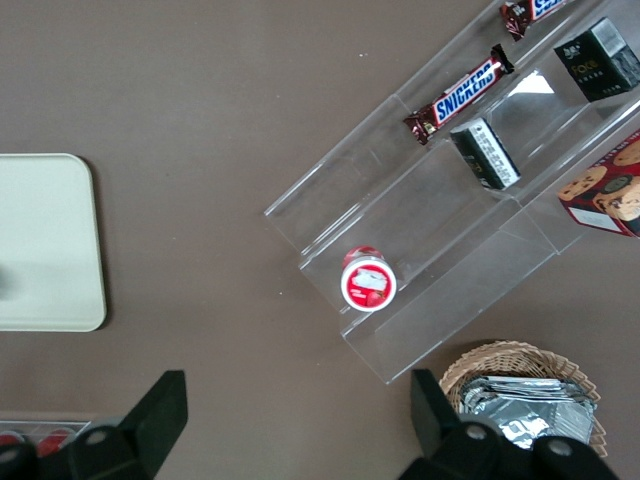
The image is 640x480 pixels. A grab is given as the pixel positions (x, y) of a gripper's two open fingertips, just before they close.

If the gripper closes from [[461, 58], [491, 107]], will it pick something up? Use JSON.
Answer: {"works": true}

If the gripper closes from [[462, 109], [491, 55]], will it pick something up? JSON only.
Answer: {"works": false, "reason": "too_narrow"}

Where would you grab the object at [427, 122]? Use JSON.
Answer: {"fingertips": [[427, 89], [487, 103]]}

